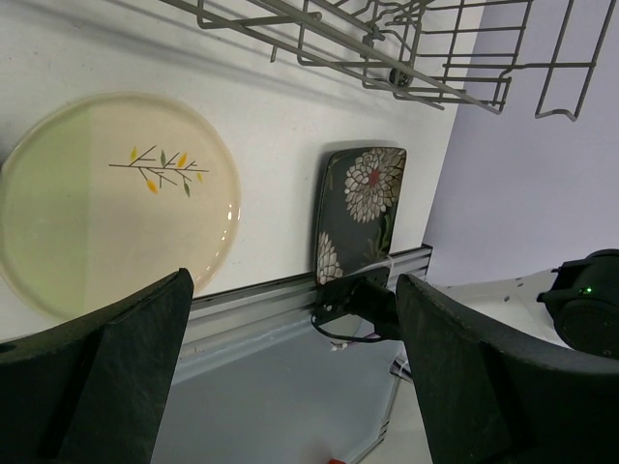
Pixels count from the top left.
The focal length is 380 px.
The spot at (367, 223) has a depth from the camera of 61 cm.
Relative to the camera, the spot at (62, 81) sits at a depth of 27 cm.
The camera sees the cream plate seen at (117, 193) at a depth of 31 cm.
The nearer to the camera, of the spot at (416, 361) and the spot at (380, 114), is the spot at (416, 361).
